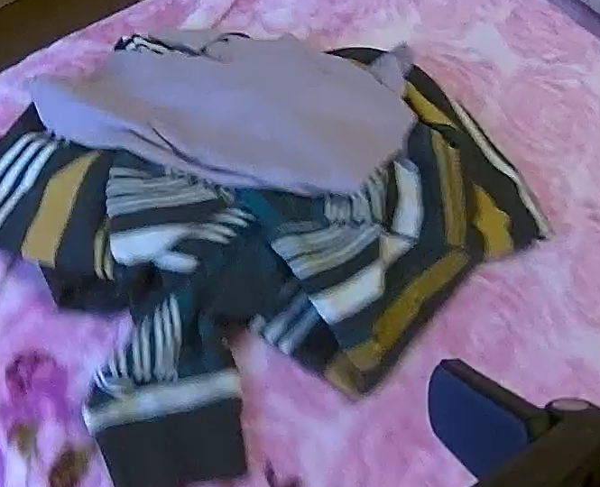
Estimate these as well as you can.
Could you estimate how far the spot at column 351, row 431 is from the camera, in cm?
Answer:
About 45.6 centimetres.
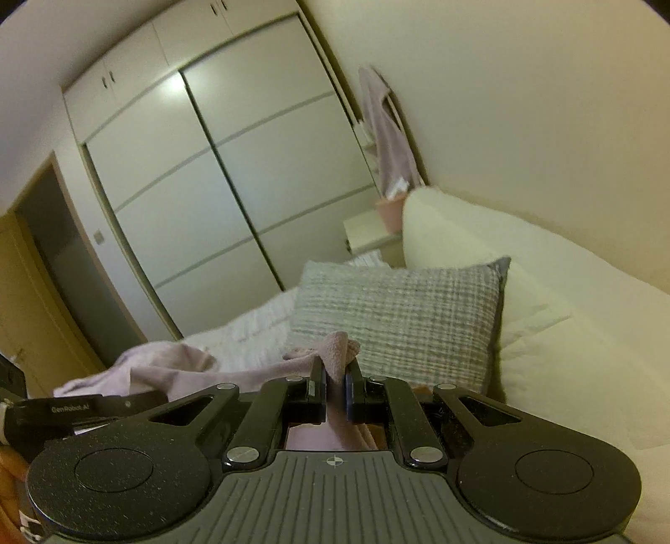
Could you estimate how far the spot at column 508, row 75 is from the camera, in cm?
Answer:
About 37.8 centimetres.
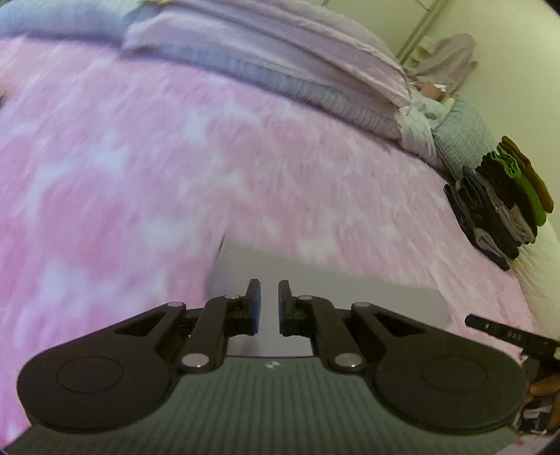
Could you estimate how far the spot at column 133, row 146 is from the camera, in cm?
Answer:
About 28.9 centimetres.
